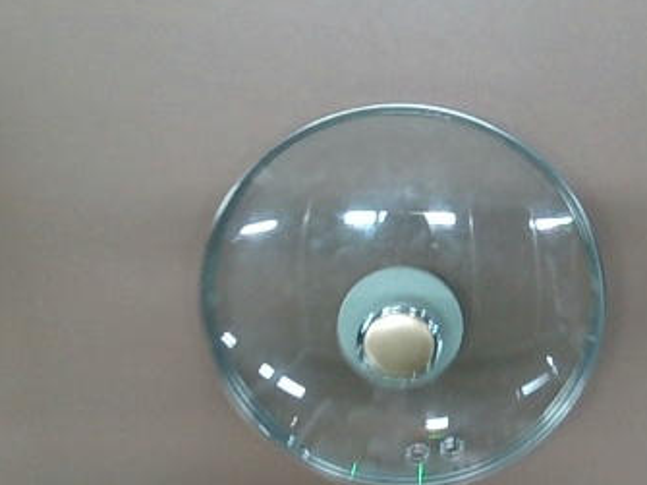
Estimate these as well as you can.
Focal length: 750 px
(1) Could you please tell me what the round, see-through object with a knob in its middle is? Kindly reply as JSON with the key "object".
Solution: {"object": "glass lid"}
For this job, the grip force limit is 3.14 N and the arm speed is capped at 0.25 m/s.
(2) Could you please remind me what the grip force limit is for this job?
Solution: The grip force limit is 3.14 N.
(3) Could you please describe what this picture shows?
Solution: A clear glass lid with a pale green and gold-toned knob rests on a plain brownish surface, with bright light reflections on the glass.
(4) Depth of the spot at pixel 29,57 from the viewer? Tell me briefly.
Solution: Somewhere near 0.431 m.
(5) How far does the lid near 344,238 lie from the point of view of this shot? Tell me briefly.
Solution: About 0.435 m from the camera.
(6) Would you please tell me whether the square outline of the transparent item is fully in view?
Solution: It's round, not square, and slightly cut off at the bottom.
